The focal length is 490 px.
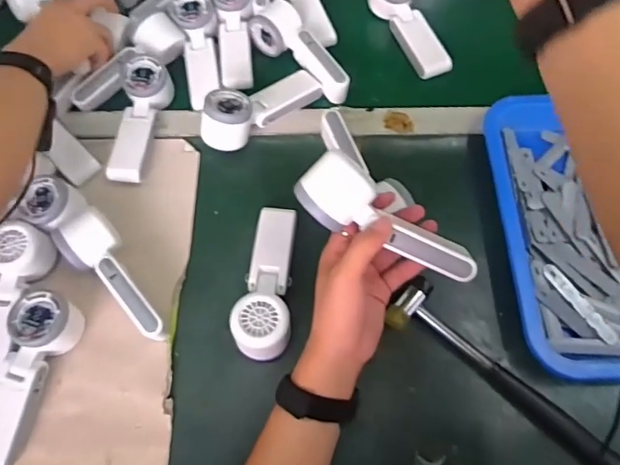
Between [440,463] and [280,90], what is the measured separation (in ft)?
1.51

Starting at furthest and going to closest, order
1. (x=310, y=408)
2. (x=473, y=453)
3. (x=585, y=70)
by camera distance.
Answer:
(x=473, y=453), (x=310, y=408), (x=585, y=70)

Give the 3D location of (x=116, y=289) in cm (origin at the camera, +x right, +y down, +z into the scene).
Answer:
(-20.4, 5.9, 50.7)

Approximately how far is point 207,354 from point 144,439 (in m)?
0.10

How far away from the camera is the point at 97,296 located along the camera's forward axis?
0.54m

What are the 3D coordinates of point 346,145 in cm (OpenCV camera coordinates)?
(4.1, -10.1, 56.1)

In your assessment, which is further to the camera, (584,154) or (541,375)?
(541,375)

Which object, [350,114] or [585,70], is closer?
[585,70]

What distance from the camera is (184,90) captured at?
2.142ft

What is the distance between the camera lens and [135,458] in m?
0.49

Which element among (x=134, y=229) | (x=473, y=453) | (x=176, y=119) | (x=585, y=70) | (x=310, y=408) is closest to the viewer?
(x=585, y=70)

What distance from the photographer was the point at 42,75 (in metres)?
0.50

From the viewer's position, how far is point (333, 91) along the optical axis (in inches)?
25.21

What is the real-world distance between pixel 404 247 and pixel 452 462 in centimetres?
22.3

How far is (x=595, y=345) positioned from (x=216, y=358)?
1.275 feet

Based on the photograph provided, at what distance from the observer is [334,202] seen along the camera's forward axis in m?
0.42

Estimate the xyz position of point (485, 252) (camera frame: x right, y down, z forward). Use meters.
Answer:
(0.200, 0.023, 0.568)

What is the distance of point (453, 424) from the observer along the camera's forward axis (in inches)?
19.38

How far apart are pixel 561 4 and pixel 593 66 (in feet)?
0.12

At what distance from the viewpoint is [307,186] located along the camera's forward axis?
1.384 ft

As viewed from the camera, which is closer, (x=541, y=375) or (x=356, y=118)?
(x=541, y=375)

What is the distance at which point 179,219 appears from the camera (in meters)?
0.58

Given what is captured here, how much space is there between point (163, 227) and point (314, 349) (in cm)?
26.2
